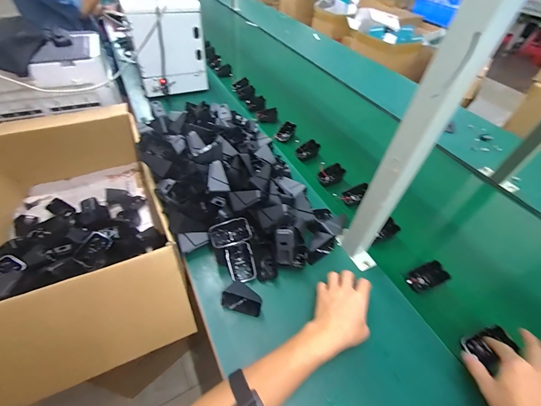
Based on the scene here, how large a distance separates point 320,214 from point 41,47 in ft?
3.163

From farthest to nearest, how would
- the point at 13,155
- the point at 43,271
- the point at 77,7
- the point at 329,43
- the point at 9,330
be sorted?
the point at 329,43 > the point at 77,7 > the point at 13,155 > the point at 43,271 > the point at 9,330

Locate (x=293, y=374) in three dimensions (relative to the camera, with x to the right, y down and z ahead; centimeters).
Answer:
(3.1, 23.0, 35.3)

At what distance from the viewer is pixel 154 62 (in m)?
0.853

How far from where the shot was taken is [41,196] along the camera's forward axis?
0.771m

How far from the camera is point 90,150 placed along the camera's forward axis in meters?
0.778

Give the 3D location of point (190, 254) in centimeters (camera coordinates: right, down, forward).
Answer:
(-16.1, 10.4, 52.9)

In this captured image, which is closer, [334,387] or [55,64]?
[334,387]

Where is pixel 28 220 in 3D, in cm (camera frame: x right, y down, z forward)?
(-64.6, 4.6, 70.0)

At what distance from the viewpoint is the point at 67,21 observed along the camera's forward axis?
1185mm

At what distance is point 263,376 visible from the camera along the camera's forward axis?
0.348 meters

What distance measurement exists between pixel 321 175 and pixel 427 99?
425 millimetres

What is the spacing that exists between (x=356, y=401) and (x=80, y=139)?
89.4 centimetres

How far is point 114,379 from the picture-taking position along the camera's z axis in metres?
0.942

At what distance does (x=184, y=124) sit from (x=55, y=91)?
477 mm

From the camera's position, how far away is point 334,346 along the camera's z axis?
37.0 cm

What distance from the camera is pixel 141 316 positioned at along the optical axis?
1.517ft

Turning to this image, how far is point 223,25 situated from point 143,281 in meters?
2.513

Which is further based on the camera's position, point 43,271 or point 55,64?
point 55,64

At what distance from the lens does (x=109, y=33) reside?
128.4 centimetres

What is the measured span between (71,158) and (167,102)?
37.7cm

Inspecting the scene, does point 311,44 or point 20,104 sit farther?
point 311,44

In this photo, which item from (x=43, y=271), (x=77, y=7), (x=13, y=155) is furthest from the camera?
(x=77, y=7)
